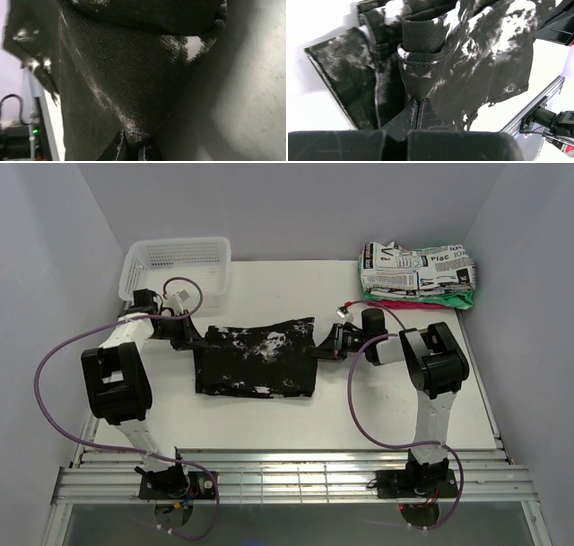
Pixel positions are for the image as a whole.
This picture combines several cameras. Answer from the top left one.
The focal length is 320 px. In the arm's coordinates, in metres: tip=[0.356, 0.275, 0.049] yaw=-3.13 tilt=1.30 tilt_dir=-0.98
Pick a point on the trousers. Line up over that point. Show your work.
Trousers: pixel (149, 2)
Where the gripper would land: (191, 138)
Error right in the image: about 0.036 m (as if seen from straight overhead; perspective puts the point's pixel left of the landing spot)
Error up in the image: about 0.053 m
Image right, in the arm's axes = (cos(yaw), sin(yaw)) = (cos(-3.13), sin(-3.13)) = (-1.000, -0.012)
Image up, in the arm's axes = (-sin(yaw), cos(yaw)) = (0.012, -1.000)
Move = error right * image right + error up * image up = 0.036 * (-1.000, -0.012) + 0.053 * (0.012, -1.000) = (-0.035, -0.053) m
Target = tip + move = (0.356, 0.275) + (-0.035, -0.053) = (0.321, 0.222) m
Length of the move = sqrt((-0.035)^2 + (-0.053)^2) = 0.064 m
Lined up already (within 0.02 m)? 0.064 >= 0.02, so no
